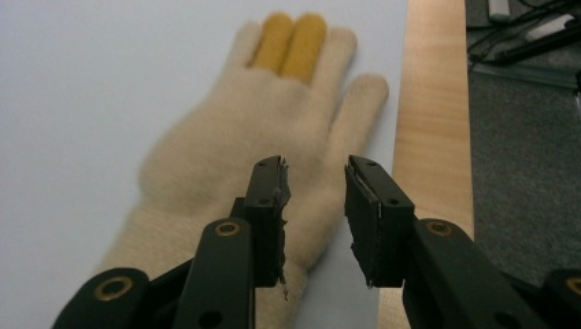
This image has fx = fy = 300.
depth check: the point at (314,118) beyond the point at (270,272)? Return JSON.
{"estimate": true}
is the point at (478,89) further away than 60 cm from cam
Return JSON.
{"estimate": true}
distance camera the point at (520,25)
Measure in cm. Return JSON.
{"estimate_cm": 116.0}
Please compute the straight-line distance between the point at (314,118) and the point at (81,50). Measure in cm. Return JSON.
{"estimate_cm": 16.5}
